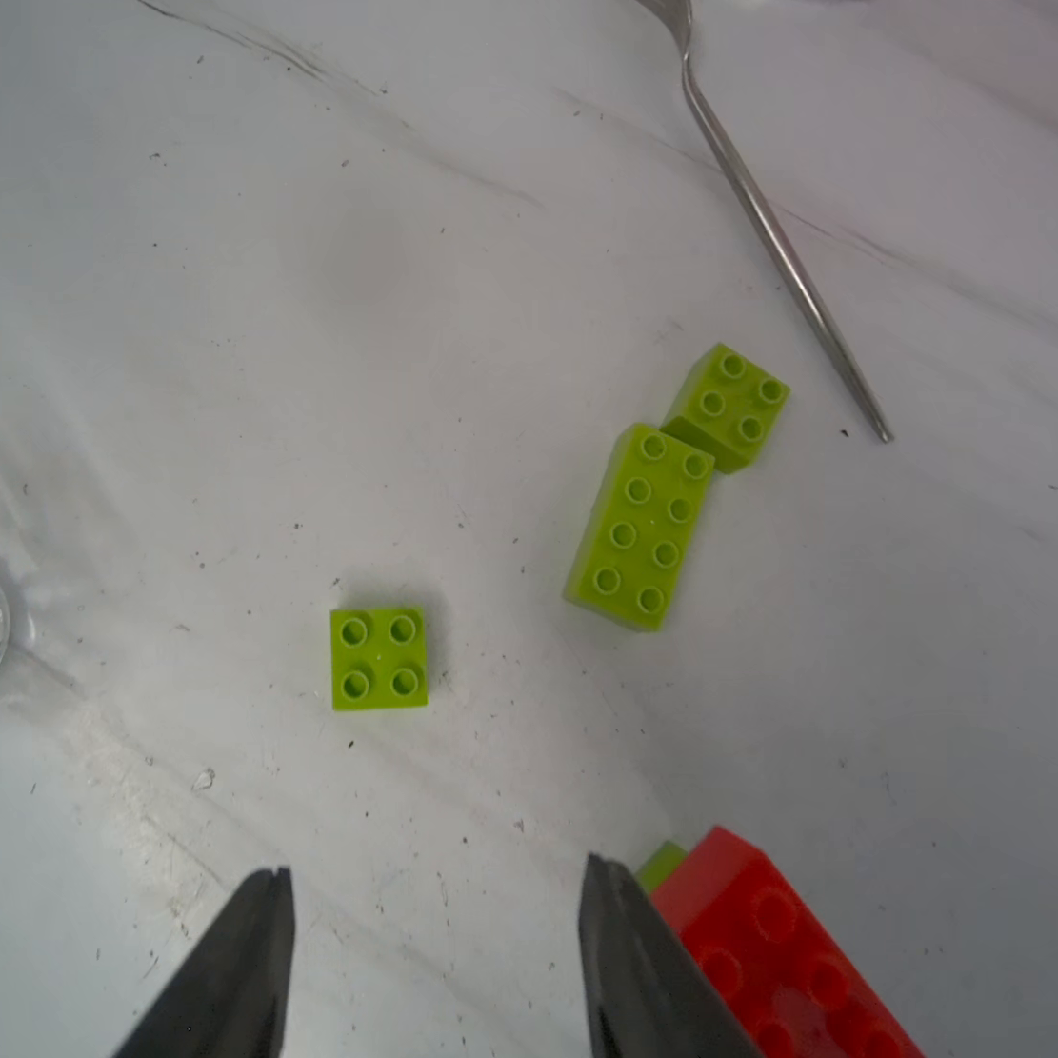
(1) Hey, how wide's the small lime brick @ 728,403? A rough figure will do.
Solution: 3 cm.
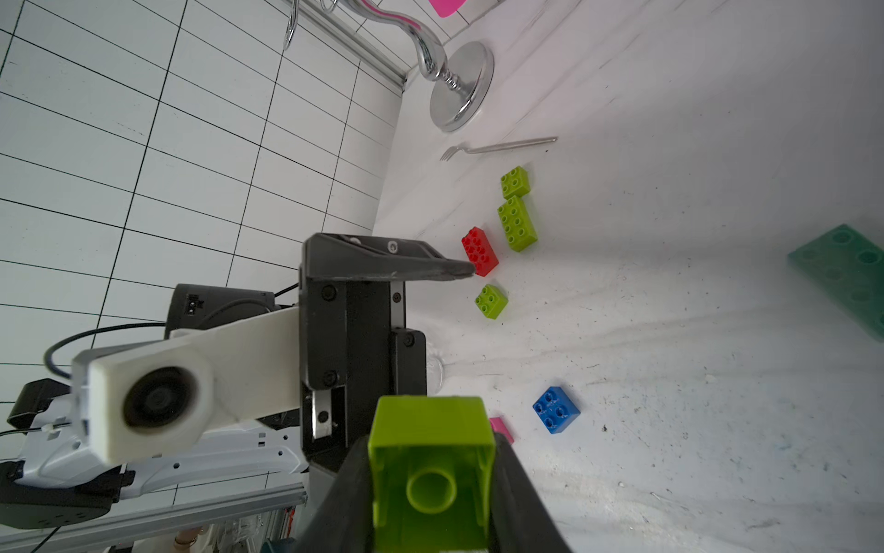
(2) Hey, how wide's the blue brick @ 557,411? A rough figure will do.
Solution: 4 cm.
